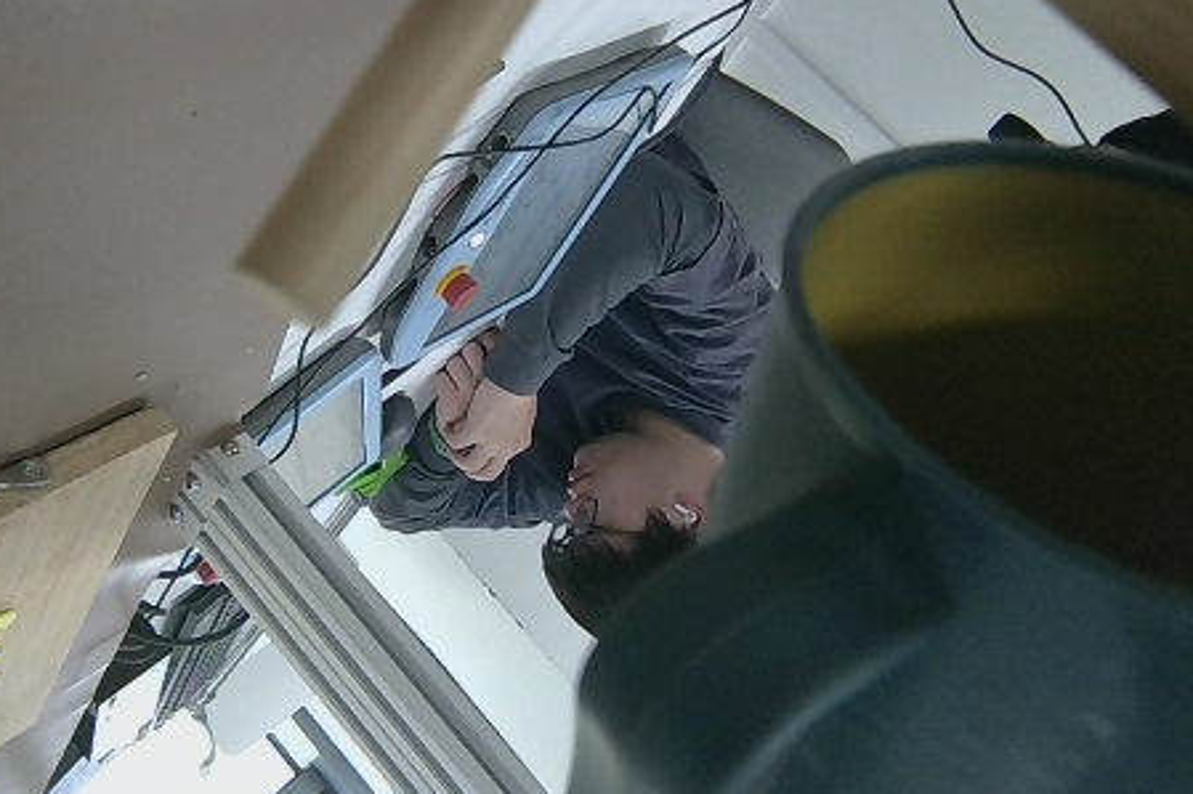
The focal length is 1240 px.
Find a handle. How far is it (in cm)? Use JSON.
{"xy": [787, 614], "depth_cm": 9.9}
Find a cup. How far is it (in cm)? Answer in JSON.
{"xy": [936, 734], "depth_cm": 10.4}
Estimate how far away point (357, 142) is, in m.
0.101
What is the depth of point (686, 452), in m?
1.384
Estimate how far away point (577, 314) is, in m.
1.226
